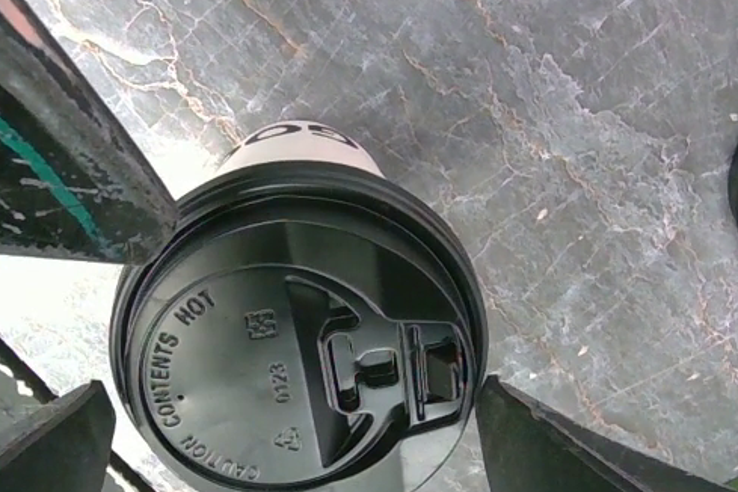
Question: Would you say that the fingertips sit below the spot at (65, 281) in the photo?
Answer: yes

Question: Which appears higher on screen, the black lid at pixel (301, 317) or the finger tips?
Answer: the black lid at pixel (301, 317)

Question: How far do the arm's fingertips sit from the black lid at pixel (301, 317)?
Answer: ~2.1 cm

